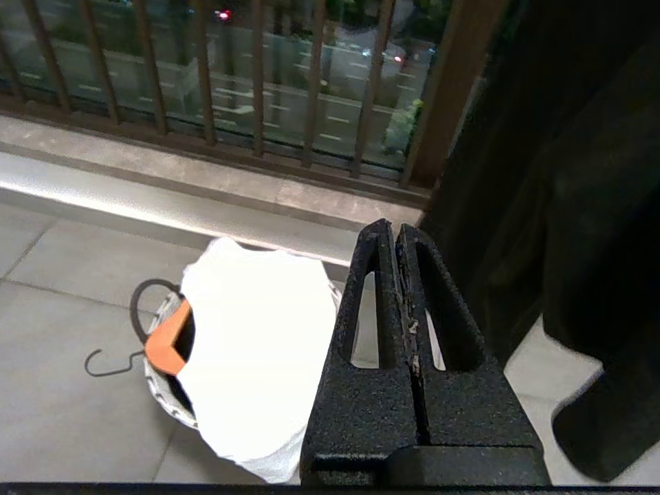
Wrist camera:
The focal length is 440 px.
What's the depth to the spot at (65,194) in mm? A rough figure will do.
Estimated at 1312 millimeters.

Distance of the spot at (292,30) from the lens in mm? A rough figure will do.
It's 923 millimeters away.

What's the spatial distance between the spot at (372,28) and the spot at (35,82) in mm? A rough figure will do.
I get 878 millimeters.

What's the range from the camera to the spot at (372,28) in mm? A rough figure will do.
I'd estimate 882 millimeters.

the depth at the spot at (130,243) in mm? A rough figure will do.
That's 1336 millimeters.

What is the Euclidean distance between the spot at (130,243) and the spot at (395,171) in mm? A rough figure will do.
Around 794 millimeters, point to point.

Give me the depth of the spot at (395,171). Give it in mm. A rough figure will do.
I'd estimate 1150 millimeters.

